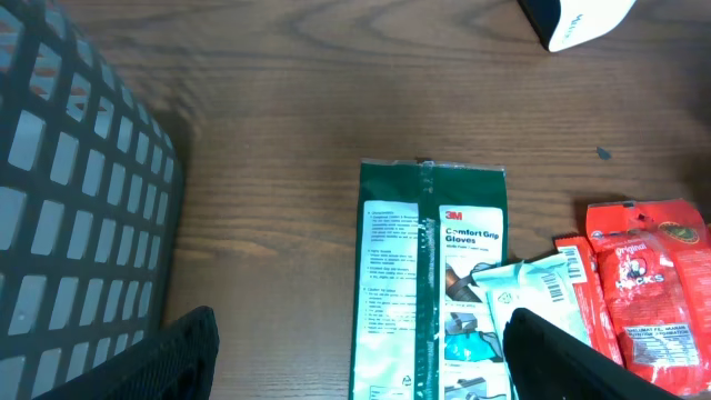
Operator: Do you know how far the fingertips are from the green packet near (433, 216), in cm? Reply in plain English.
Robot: 24.9 centimetres.
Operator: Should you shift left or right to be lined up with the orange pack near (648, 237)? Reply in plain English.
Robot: From what I can see, right.
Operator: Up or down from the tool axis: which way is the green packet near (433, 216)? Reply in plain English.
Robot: Move down.
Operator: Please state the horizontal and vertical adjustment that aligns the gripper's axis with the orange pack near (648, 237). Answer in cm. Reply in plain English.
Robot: Move the gripper 24.8 centimetres right and 9.1 centimetres down.
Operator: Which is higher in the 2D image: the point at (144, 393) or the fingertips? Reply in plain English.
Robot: The fingertips are higher in the 2D image.
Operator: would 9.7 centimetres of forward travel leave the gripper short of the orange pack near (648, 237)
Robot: Yes
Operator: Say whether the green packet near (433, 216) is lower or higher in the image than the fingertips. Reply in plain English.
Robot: The green packet near (433, 216) is higher in the image.
